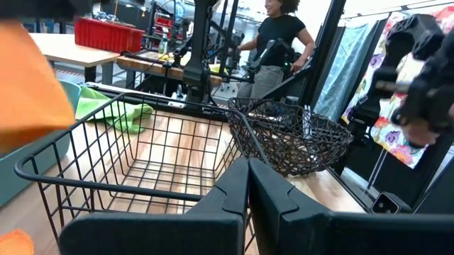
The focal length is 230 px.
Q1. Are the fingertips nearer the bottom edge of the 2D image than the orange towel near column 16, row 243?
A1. No

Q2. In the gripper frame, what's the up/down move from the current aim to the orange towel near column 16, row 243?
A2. Down 117 millimeters

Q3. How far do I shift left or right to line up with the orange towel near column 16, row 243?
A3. Left 207 millimeters

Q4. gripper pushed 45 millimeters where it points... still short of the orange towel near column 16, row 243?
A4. Yes

